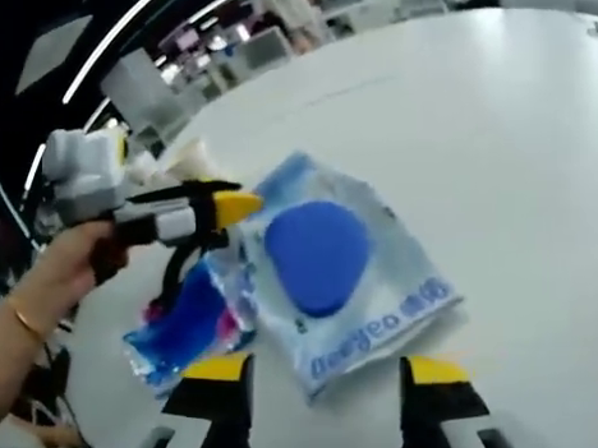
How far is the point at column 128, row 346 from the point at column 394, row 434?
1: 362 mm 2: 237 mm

2

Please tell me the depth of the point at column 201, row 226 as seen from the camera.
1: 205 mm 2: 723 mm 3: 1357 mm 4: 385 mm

1

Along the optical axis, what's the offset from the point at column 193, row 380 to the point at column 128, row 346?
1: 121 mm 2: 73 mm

1

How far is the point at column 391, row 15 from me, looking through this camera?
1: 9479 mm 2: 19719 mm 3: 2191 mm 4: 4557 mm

3

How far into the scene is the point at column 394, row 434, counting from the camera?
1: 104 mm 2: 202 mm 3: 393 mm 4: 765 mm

1

